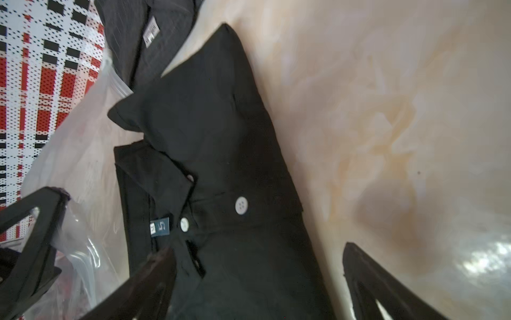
the black shirt at pixel [221, 139] from gripper fingertips: 8.8 cm
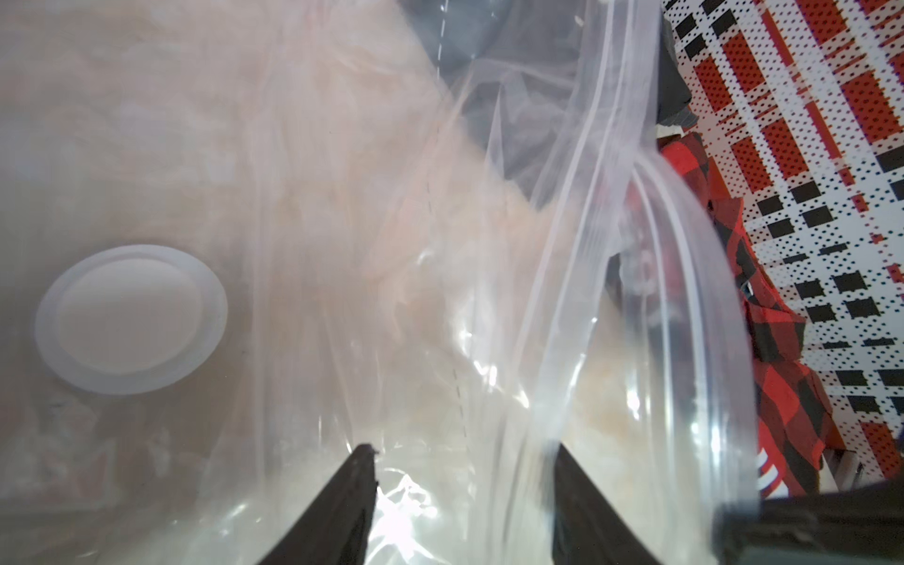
the round white valve cap at pixel [131, 318] from gripper fingertips: 14.3 cm
